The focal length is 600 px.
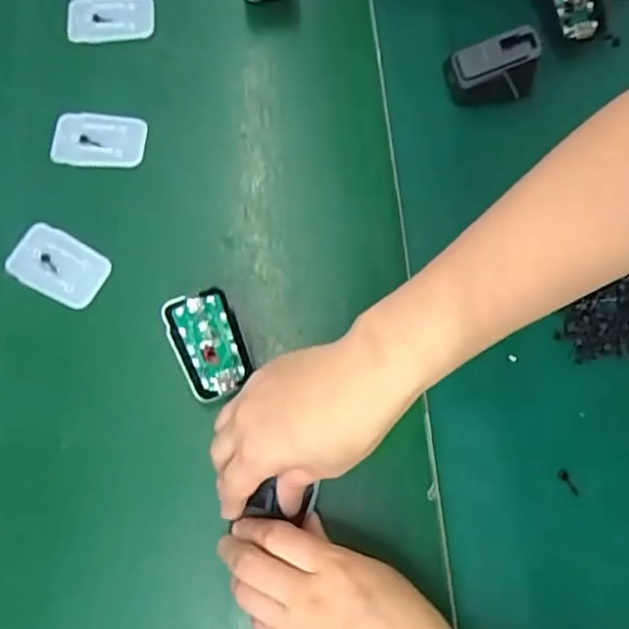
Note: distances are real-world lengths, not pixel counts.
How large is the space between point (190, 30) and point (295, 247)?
12.48 inches

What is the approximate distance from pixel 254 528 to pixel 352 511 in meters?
0.08

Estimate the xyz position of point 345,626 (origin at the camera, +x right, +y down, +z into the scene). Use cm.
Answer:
(1.6, 15.7, 30.1)

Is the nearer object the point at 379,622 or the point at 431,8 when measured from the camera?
the point at 379,622

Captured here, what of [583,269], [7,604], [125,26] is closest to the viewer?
[583,269]

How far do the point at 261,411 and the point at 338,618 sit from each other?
111 millimetres

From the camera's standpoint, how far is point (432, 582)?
37.6cm

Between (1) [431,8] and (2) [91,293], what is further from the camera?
(1) [431,8]

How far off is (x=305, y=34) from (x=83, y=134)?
20.2cm

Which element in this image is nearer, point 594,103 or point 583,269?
point 583,269

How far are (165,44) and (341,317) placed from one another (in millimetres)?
386

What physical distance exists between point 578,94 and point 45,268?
1.505ft

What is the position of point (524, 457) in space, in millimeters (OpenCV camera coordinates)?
(139, 94, 396)

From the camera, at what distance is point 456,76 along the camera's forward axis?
18.09 inches

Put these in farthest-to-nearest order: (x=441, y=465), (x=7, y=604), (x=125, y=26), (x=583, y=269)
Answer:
(x=125, y=26) > (x=7, y=604) > (x=441, y=465) > (x=583, y=269)

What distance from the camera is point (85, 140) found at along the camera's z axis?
1.499 ft

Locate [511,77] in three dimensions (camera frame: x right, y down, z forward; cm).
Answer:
(15.0, -18.0, 45.6)

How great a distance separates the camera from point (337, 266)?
0.44 metres

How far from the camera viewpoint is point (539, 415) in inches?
15.81

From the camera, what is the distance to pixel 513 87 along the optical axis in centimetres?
46.3

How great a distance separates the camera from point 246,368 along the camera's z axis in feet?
1.31

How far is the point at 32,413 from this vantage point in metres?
0.61

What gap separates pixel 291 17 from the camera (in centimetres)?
50.5
